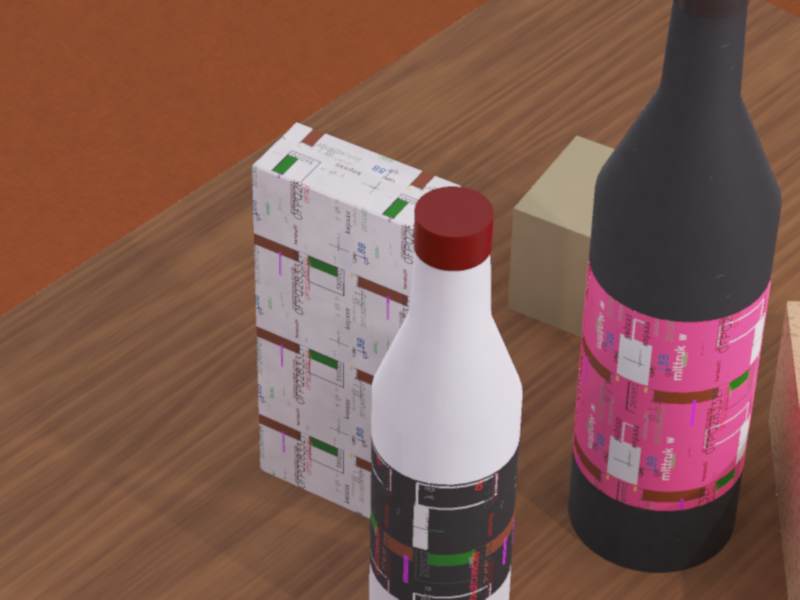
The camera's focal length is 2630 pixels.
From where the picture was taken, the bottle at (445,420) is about 102.3 cm away.
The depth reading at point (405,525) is 106.4 cm.
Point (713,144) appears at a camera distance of 102.5 cm.
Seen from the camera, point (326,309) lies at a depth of 111.5 cm.
